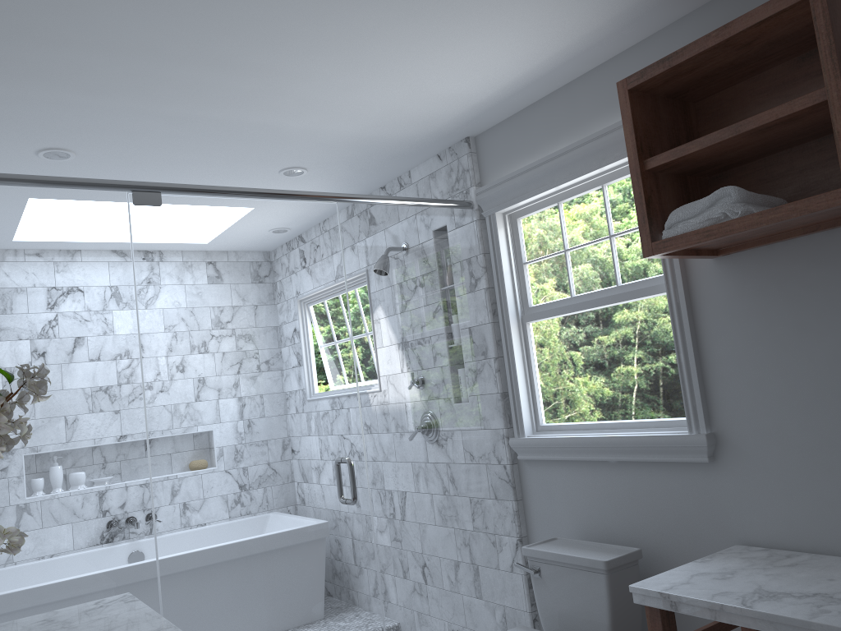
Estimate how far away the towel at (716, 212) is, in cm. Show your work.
Endpoints: (661, 238), (786, 201)
Actual span ≈ 38.8 cm
Apparent span = √((786 - 661)² + (238 - 201)²) = 130 px
Focal length ≈ 730 px
Depth = focal length × actual span / apparent span = 730 × 38.8 / 130 = 217.9 cm
